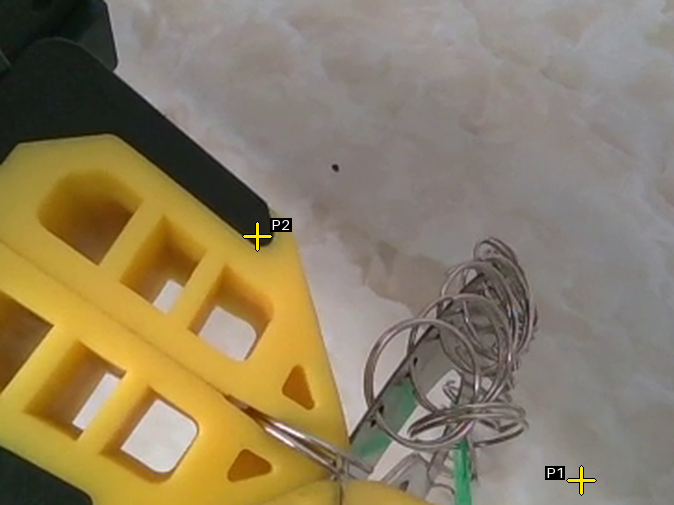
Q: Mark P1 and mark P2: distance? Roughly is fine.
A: ~19 cm
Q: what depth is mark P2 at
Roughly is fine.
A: ~10 cm
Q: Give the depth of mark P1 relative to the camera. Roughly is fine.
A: ~25 cm
